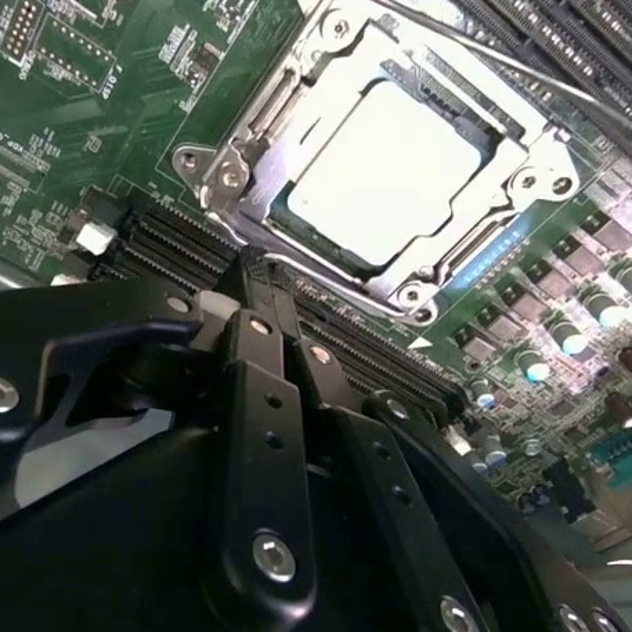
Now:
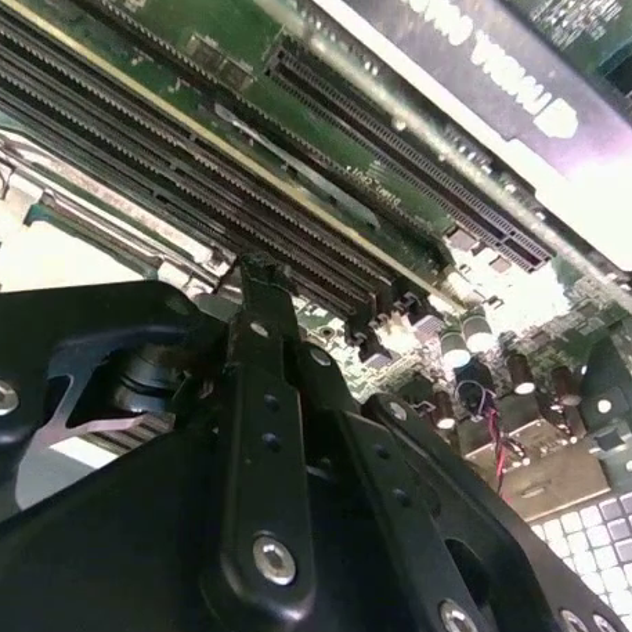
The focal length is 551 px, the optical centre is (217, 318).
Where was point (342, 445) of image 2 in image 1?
on the gripper
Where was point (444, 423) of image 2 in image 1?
out of view
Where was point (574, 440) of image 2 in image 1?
out of view
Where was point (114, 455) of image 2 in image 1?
hidden
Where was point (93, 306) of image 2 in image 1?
on the gripper
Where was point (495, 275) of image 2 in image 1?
out of view
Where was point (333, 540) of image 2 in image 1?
on the gripper
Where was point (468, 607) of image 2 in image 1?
on the gripper
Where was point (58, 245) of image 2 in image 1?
[394, 117]
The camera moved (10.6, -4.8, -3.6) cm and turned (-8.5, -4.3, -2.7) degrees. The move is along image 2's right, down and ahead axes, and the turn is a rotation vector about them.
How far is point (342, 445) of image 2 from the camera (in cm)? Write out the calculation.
Same point in image 1: it moves with the camera, so can't triangulate
Depth ~ 9.2 cm
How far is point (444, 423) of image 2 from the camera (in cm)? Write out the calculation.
Same point in image 1: out of view, so can't triangulate
Depth ~ 18.8 cm
